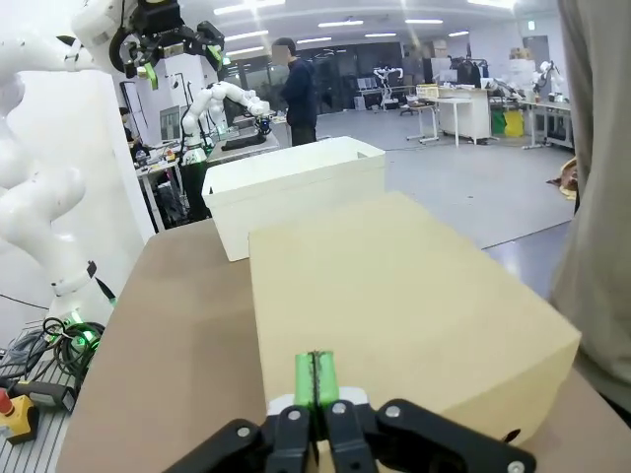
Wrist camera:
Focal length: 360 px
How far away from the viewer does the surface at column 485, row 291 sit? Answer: 27.6 cm
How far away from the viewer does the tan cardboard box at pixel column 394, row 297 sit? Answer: 29.7 cm
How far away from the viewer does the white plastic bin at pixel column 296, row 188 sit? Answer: 63.4 cm
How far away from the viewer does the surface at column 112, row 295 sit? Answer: 89.3 cm
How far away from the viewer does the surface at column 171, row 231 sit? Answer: 89.7 cm
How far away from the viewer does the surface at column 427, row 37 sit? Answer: 541.6 cm
